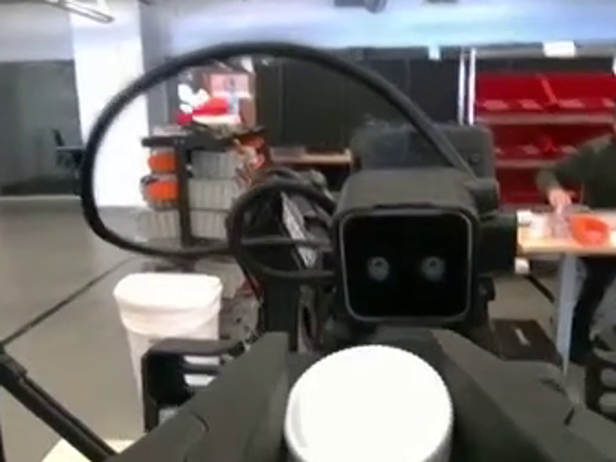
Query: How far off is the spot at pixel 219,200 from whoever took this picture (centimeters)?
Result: 278.1 cm.
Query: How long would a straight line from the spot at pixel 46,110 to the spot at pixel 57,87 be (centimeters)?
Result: 25.5 cm.
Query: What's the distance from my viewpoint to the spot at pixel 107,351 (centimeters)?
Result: 330.9 cm.
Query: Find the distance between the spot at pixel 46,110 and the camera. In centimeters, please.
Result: 573.6 cm.
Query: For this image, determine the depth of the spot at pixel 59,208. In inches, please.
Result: 241.1 in.
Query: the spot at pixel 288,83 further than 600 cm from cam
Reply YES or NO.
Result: NO.
